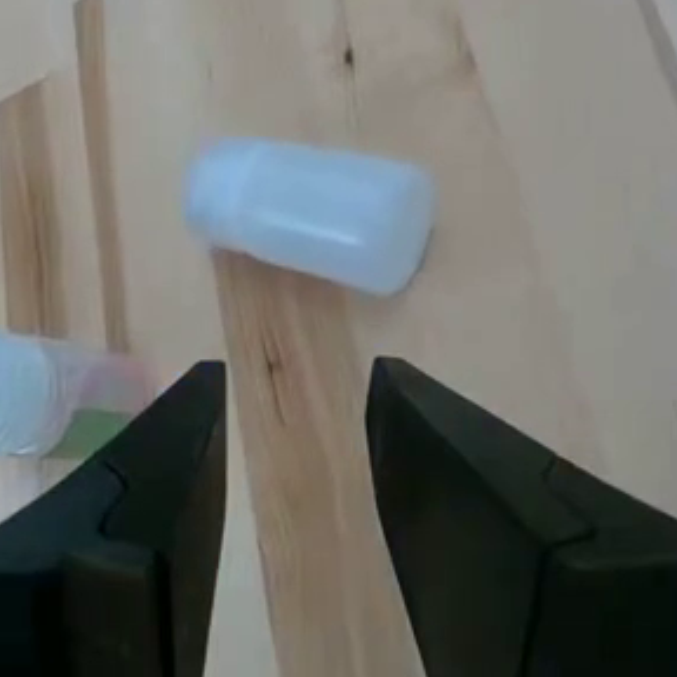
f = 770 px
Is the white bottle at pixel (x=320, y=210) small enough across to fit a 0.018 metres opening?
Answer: No.
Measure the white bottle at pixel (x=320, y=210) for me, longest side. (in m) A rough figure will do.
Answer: 0.06
